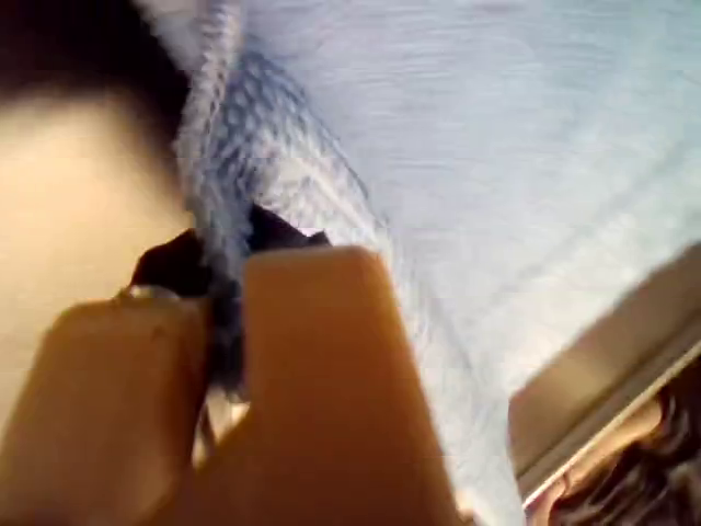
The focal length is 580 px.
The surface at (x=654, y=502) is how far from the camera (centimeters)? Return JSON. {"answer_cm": 101.4}
